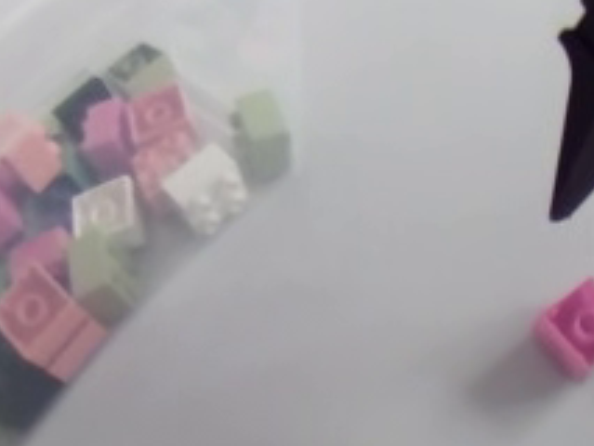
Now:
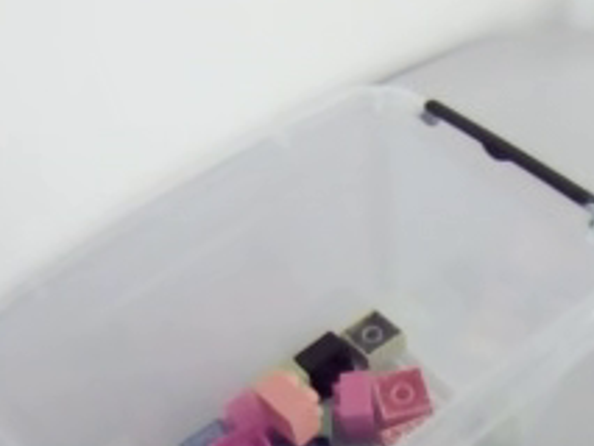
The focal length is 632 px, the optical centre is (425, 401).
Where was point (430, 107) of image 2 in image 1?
out of view
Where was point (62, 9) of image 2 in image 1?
out of view
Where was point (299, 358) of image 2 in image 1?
[51, 104]
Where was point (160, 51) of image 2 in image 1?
out of view
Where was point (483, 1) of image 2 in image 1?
out of view
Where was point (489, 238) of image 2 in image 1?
out of view
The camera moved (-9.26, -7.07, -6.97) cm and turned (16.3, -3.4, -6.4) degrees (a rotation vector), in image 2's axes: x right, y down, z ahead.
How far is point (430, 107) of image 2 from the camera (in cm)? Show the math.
Match in image 1: out of view, so can't triangulate
Estimated depth ≈ 29.4 cm
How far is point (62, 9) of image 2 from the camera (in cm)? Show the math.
Match in image 1: out of view, so can't triangulate
Estimated depth ≈ 34.7 cm
